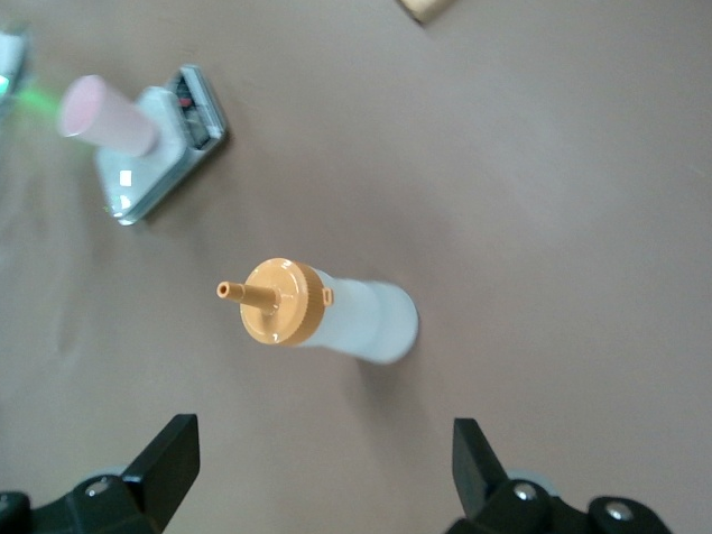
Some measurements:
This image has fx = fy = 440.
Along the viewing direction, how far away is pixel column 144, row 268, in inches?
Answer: 22.9 in
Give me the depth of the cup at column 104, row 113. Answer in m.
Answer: 0.492 m
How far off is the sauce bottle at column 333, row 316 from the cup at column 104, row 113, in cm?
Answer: 41.1 cm
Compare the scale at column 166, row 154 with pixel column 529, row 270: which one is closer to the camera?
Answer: Pixel column 529, row 270
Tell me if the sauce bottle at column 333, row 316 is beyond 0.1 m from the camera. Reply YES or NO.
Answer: YES
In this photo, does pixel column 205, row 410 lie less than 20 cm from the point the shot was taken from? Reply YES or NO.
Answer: NO
